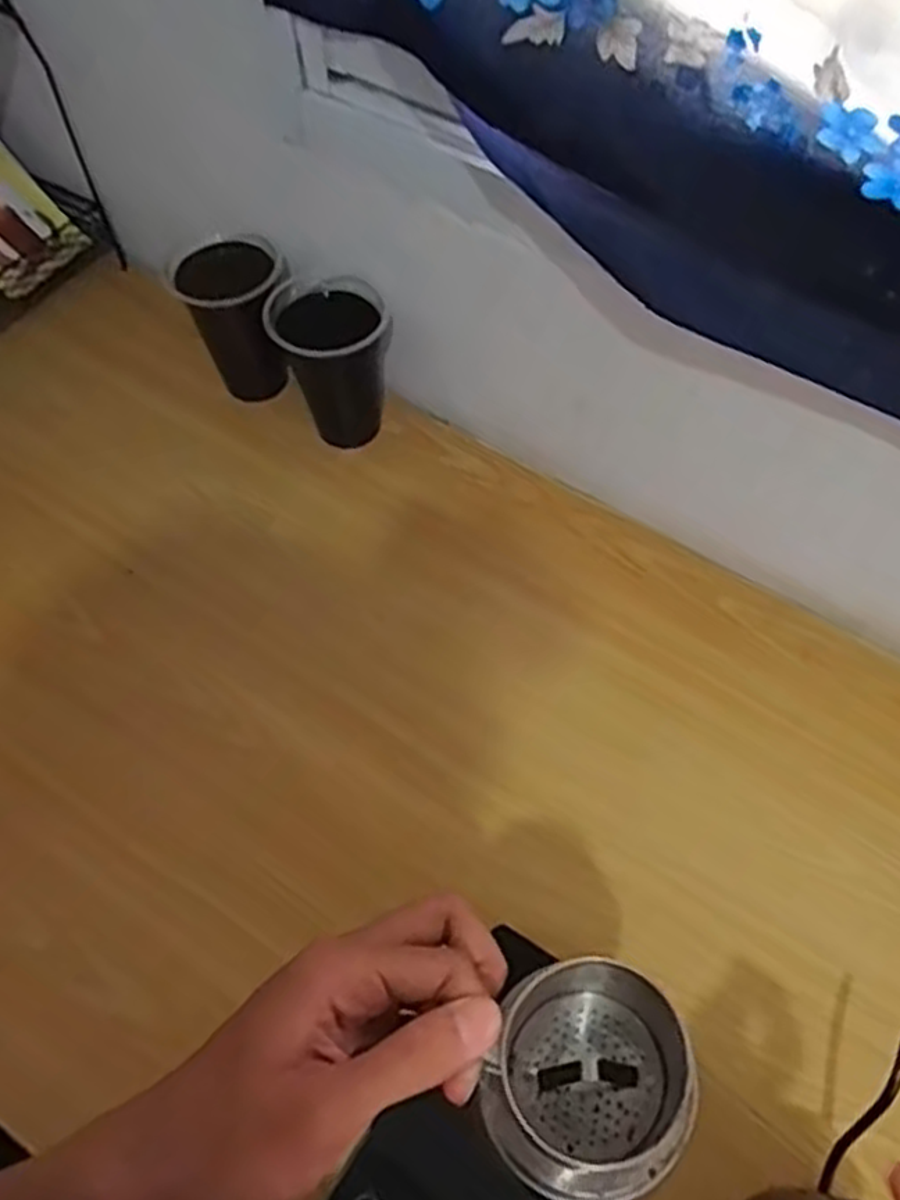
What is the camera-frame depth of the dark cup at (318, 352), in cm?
69.7
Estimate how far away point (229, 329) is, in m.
0.66
